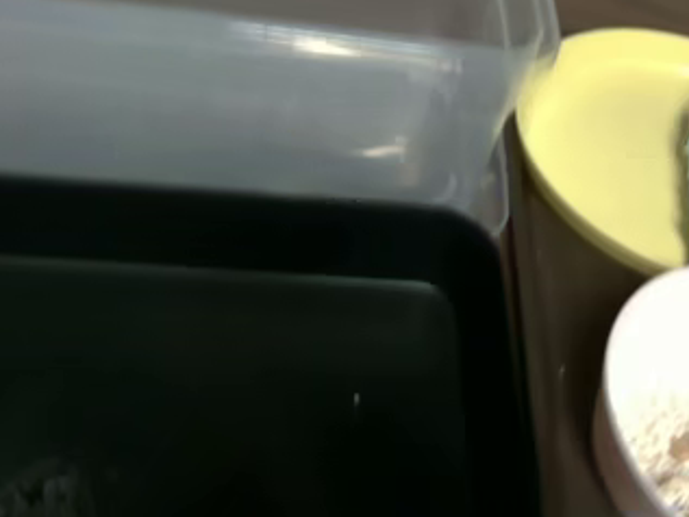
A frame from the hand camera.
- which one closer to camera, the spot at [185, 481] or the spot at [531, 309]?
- the spot at [185, 481]
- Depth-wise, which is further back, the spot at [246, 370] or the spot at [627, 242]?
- the spot at [627, 242]
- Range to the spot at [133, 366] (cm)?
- ~27.2 cm
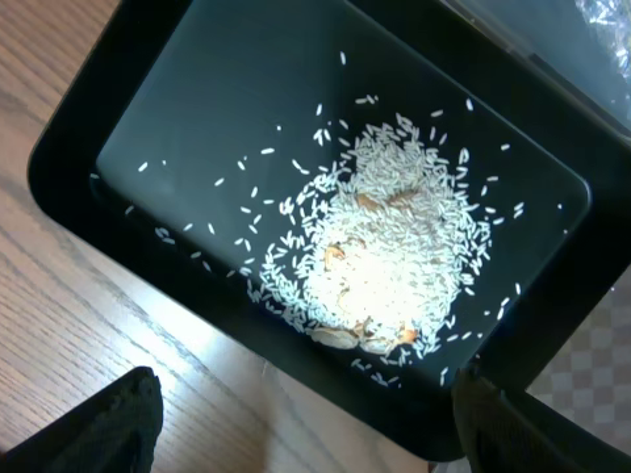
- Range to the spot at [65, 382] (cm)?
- ~26.0 cm
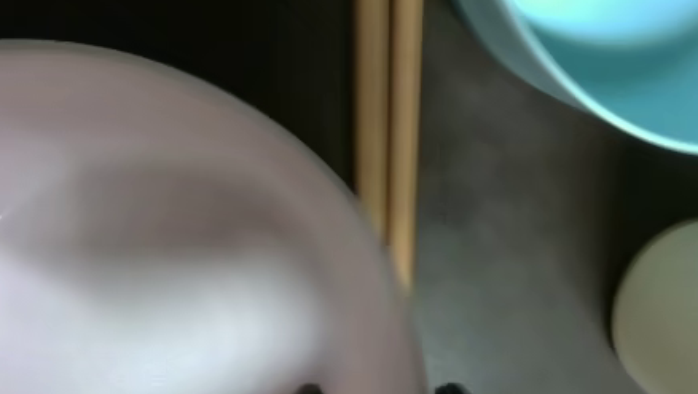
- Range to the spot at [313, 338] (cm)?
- ~12.3 cm
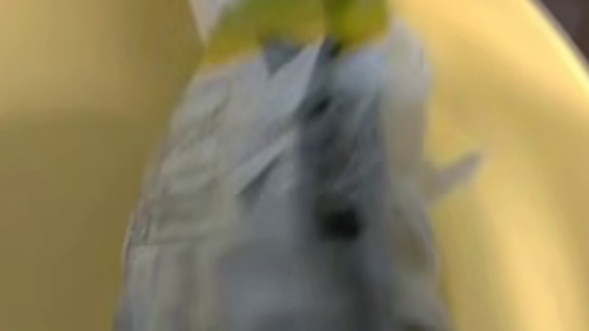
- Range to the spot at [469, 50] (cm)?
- ~10.5 cm
